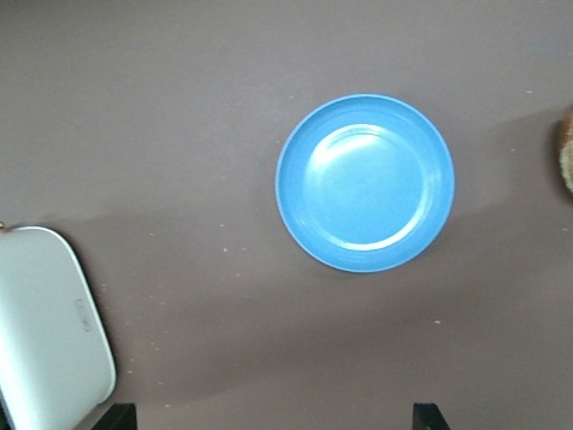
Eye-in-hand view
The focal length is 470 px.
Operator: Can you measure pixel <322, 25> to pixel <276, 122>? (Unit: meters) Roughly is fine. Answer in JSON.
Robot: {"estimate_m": 0.12}
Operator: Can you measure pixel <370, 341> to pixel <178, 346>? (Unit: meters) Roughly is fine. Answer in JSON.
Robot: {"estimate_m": 0.24}
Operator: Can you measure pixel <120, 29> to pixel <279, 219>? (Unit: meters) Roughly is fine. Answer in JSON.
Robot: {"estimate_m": 0.28}
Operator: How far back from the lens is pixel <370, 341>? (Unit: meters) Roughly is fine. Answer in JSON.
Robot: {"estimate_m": 0.56}
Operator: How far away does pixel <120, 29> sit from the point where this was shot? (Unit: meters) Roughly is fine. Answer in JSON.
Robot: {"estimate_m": 0.55}
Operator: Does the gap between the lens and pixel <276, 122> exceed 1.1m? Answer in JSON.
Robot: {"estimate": false}
